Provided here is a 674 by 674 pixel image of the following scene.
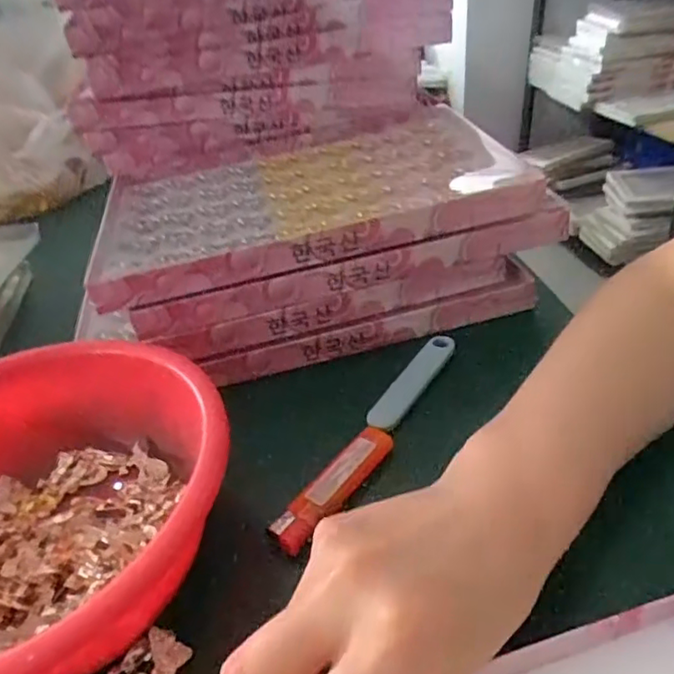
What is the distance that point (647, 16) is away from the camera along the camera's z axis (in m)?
2.063

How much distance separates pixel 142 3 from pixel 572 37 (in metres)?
2.302

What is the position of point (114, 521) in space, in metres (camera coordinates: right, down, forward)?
(-0.112, 0.093, 0.297)

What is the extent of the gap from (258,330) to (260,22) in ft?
0.784

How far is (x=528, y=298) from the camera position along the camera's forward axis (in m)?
0.414

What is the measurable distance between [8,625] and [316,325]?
0.753 feet

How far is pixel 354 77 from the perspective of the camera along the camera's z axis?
1.617ft

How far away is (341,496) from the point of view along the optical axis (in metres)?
0.296

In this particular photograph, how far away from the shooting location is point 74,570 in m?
0.271

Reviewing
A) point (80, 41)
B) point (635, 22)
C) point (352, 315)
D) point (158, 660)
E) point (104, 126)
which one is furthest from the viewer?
point (635, 22)

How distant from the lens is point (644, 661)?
218 millimetres

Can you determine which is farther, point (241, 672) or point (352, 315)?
point (352, 315)

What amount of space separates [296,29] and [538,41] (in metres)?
2.252

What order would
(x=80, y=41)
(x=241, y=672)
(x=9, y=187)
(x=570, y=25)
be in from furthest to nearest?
1. (x=570, y=25)
2. (x=9, y=187)
3. (x=80, y=41)
4. (x=241, y=672)

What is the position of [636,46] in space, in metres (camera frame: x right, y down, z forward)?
(1.004, -0.973, 2.006)

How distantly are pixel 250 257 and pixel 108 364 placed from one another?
0.101m

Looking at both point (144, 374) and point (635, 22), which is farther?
point (635, 22)

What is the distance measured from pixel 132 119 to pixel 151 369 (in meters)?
0.263

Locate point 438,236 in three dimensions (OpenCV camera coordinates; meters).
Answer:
(0.064, -0.064, 0.380)

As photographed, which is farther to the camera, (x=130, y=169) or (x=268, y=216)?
(x=130, y=169)

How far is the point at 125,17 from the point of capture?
1.423ft

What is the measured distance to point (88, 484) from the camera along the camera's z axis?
1.092 ft

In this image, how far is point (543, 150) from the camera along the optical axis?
2364 mm
